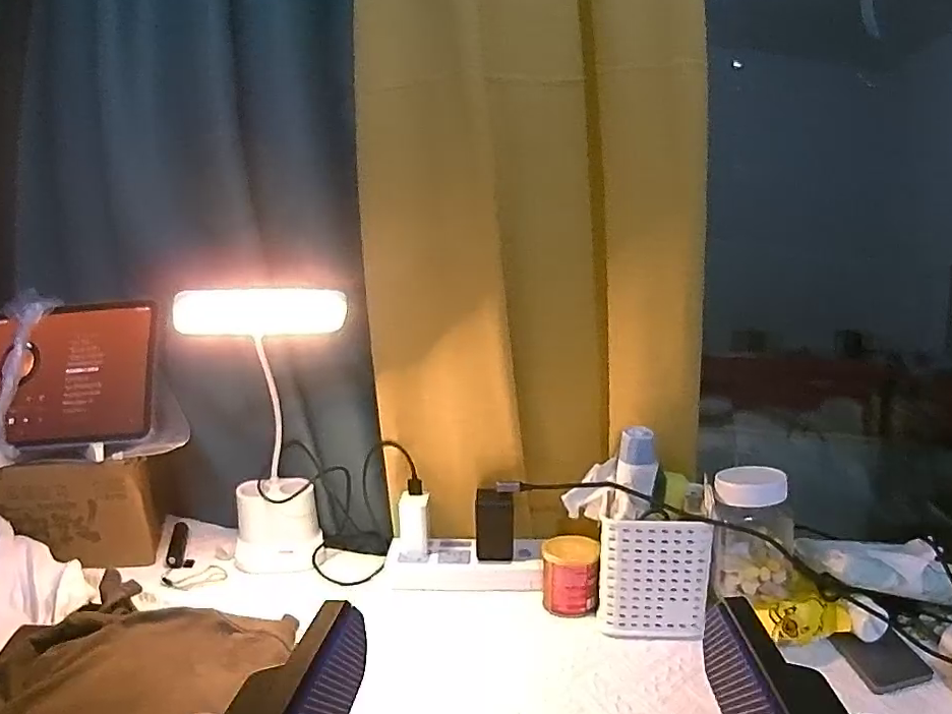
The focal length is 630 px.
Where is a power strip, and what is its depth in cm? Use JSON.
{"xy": [449, 563], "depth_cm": 61.2}
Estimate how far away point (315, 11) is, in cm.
49.1
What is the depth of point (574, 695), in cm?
45.4
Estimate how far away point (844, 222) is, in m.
0.727
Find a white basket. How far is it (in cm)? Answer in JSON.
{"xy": [652, 563], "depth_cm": 51.0}
